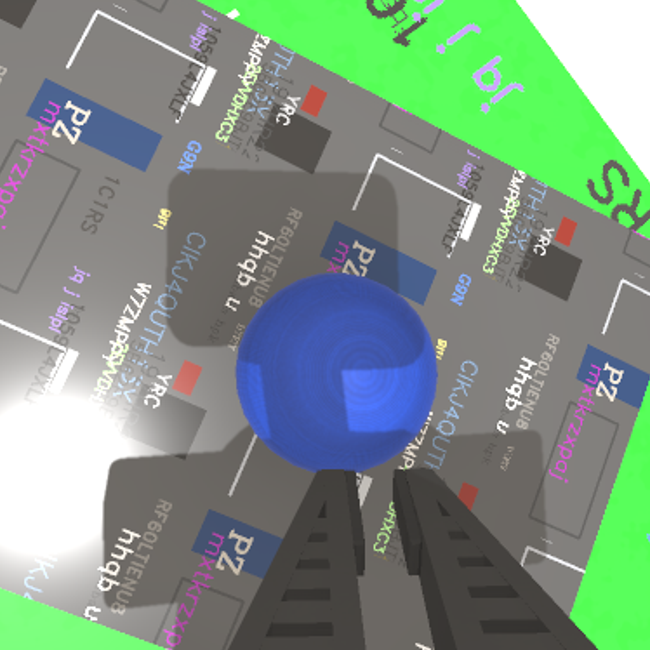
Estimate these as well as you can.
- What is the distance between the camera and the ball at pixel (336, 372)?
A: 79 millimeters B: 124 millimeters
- B
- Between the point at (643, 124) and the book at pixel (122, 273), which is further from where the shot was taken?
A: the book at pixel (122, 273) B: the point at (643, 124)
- B
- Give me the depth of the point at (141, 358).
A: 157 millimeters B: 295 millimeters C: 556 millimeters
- A
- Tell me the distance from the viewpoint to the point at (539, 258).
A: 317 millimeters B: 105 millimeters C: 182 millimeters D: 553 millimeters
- C
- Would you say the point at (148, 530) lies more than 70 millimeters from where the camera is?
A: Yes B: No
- A
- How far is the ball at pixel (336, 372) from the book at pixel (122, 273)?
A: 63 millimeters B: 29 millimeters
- A
